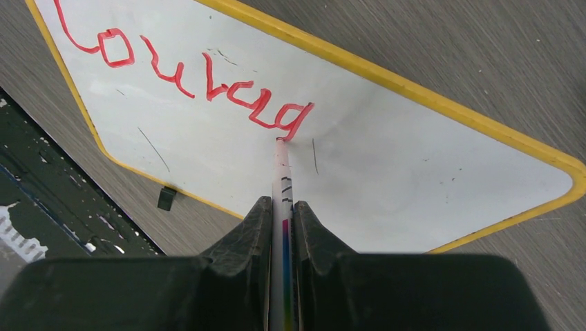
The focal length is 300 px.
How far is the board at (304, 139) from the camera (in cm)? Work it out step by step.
Physical size: about 30.0 cm
Edges: (35, 19), (503, 228)
Apparent size = sqrt((503 - 35)^2 + (228 - 19)^2) = 513 px
Depth = focal length * physical size / apparent size = 300 * 30.0 / 513 = 17.5 cm
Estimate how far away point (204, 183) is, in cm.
26.4
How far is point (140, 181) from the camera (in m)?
0.325
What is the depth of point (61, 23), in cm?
16.6
